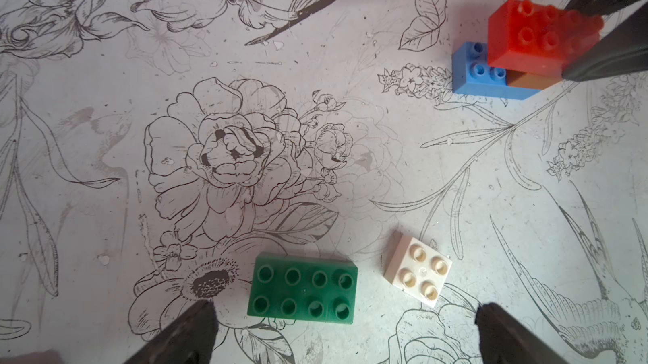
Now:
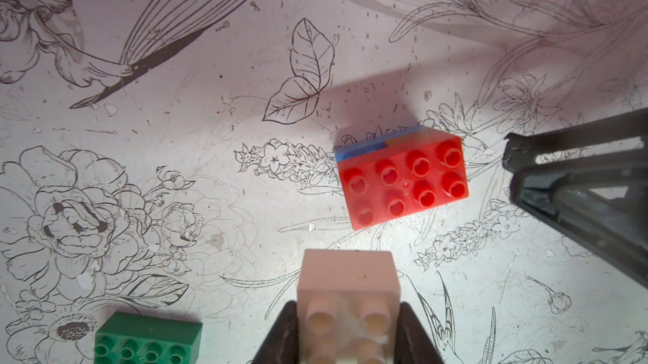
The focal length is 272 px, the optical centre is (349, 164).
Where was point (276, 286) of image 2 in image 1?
[424, 208]
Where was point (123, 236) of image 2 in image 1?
[278, 161]
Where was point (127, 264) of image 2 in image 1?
[279, 192]
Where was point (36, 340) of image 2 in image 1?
[165, 302]
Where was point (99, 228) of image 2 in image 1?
[255, 153]
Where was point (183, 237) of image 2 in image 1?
[334, 158]
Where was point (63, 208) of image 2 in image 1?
[224, 134]
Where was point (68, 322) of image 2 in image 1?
[206, 271]
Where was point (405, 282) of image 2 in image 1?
[545, 196]
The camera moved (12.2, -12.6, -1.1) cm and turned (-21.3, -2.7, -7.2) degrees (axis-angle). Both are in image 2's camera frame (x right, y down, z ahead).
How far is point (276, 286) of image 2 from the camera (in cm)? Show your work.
Match in image 1: (424, 208)
Lens distortion: small, but non-square pixels can throw off triangulation
Depth by eye: about 21.0 cm
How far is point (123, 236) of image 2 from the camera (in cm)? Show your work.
Match in image 1: (278, 161)
Lens distortion: small
With the camera's turn undone = (278, 161) rotated by (21.3, 2.7, 7.2) degrees = (294, 46)
Parallax in y = 46 - 236 = -190 px
Pixels from centre = 46 - 164 = -118 px
Depth = (focal length * move down - pixels from centre * move ahead) / parallax = (272 * (-12.6) - (-118) * (-1.1)) / (-190) = (-3427.2 - 129.8) / (-190) = -3557 / (-190) = 18.7 cm
